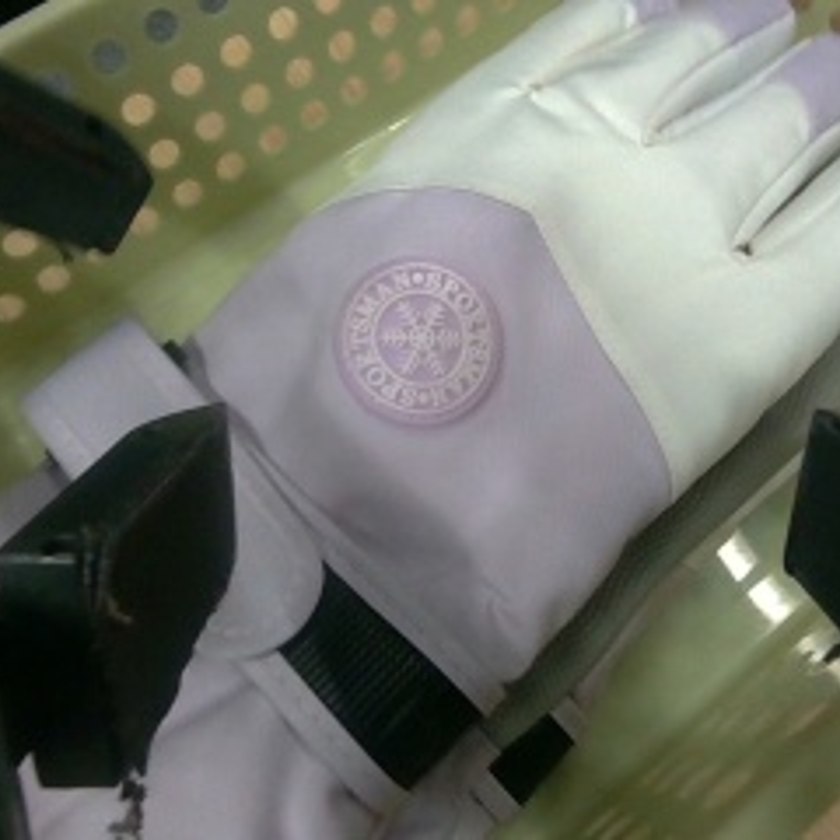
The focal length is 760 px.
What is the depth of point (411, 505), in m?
0.130
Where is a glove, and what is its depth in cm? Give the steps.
Pixel: (523, 330)
Edge pixels: (291, 238), (618, 544)
Size in pixels = sqrt((618 - 291)^2 + (544 - 238)^2) = 448 px
Physical size: about 8.5 cm
Depth = focal length * physical size / size in pixels = 760 * 8.5 / 448 = 14.4 cm
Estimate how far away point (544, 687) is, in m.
0.143
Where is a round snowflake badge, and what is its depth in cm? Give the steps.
Pixel: (418, 327)
Edge pixels: (337, 343), (498, 343)
Size in pixels = 498 - 337 = 161 px
Physical size: about 2.9 cm
Depth = focal length * physical size / size in pixels = 760 * 2.9 / 161 = 13.7 cm
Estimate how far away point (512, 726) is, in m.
0.140
